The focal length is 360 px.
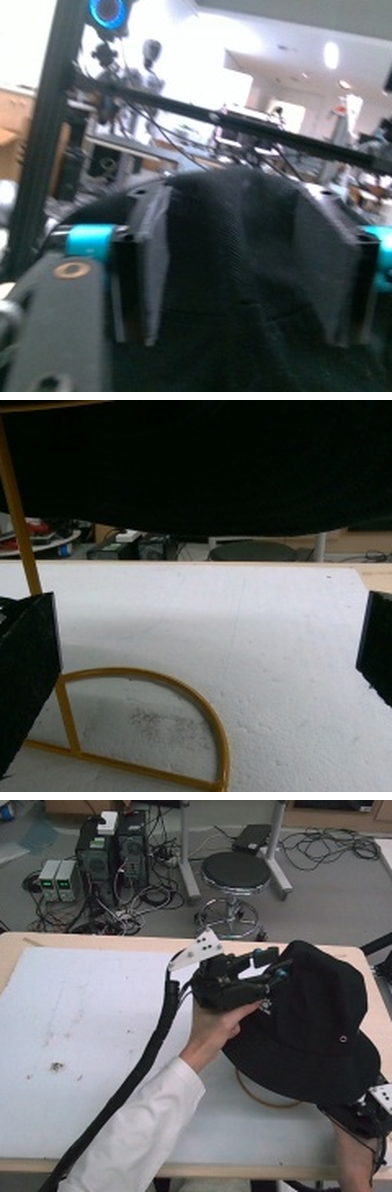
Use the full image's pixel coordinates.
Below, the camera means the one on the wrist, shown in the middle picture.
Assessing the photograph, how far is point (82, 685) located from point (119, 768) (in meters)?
0.085

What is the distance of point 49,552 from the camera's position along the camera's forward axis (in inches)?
115.32

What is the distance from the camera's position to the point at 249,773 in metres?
0.181

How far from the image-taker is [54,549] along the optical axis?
2.948 metres

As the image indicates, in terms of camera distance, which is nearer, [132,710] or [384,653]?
[384,653]

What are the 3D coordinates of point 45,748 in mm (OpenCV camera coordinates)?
(-86, 87, 196)

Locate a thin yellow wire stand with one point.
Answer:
(72, 727)

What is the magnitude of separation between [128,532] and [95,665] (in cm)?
170.0

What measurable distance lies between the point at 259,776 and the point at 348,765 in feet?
0.151

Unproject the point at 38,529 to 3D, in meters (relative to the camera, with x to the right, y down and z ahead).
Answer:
(-1.331, -0.559, 2.904)

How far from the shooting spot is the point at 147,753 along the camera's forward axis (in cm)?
19.4

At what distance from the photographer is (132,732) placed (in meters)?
0.209

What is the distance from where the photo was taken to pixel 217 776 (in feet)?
0.587

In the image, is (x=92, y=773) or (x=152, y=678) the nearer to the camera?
(x=92, y=773)

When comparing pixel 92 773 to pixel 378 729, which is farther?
pixel 378 729

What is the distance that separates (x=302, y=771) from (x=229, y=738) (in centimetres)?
4.1

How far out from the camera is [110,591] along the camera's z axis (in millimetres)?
414

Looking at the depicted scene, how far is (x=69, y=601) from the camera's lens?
0.393m
